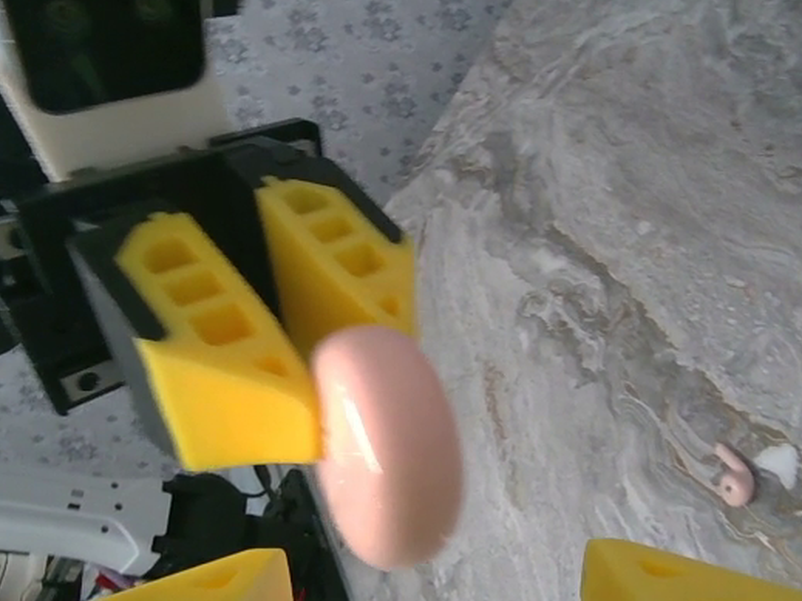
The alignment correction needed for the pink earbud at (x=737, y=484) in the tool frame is 15cm right and 12cm down.
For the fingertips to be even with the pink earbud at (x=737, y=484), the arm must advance 17cm.
